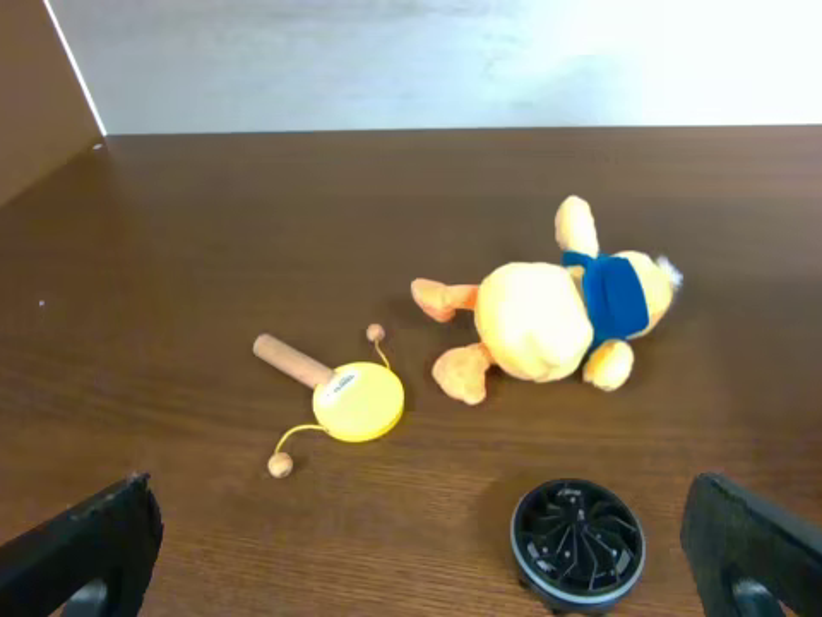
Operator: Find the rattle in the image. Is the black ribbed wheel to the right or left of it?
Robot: right
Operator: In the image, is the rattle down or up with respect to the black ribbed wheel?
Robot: up
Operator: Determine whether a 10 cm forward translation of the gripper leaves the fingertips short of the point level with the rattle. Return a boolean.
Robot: true
